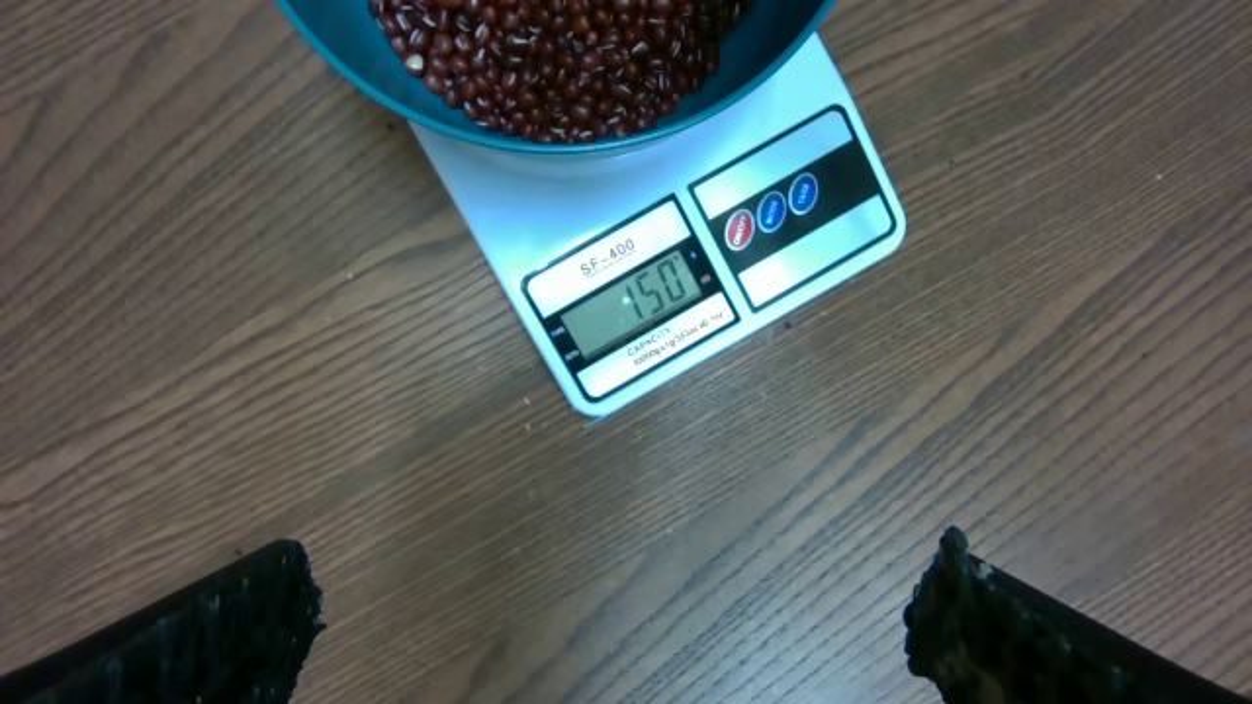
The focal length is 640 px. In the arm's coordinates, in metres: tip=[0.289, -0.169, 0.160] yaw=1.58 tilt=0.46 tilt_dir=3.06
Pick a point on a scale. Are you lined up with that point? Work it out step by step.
Scale: pixel (673, 247)
Going straight down, the gripper lands at: (608, 439)
Error right in the picture ≈ 0.024 m
Error up in the picture ≈ 0.076 m
Picture right, in the arm's axes = (cos(yaw), sin(yaw)) = (cos(1.58), sin(1.58)) = (-0.009, 1.000)
Picture up, in the arm's axes = (-sin(yaw), cos(yaw)) = (-1.000, -0.009)
Move = error right × picture right + error up × picture up = 0.024 × (-0.009, 1.000) + 0.076 × (-1.000, -0.009) = (-0.076, 0.023) m
New position = tip + move = (0.289, -0.169) + (-0.076, 0.023) = (0.213, -0.146) m
Distance to move = √((-0.076)² + 0.023²) = 0.079 m
Lined up (within 0.02 m)? 0.079 ≥ 0.02, so no
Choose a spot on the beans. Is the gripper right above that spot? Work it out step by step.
Beans: pixel (529, 47)
Going straight down, the gripper lands at: (608, 439)
Error right in the picture ≈ -0.028 m
Error up in the picture ≈ 0.132 m
Picture right, in the arm's axes = (cos(yaw), sin(yaw)) = (cos(1.58), sin(1.58)) = (-0.009, 1.000)
Picture up, in the arm's axes = (-sin(yaw), cos(yaw)) = (-1.000, -0.009)
Move = error right × picture right + error up × picture up = -0.028 × (-0.009, 1.000) + 0.132 × (-1.000, -0.009) = (-0.132, -0.029) m
New position = tip + move = (0.289, -0.169) + (-0.132, -0.029) = (0.157, -0.198) m
Distance to move = √((-0.132)² + (-0.029)²) = 0.135 m
Lined up (within 0.02 m)? 0.135 ≥ 0.02, so no
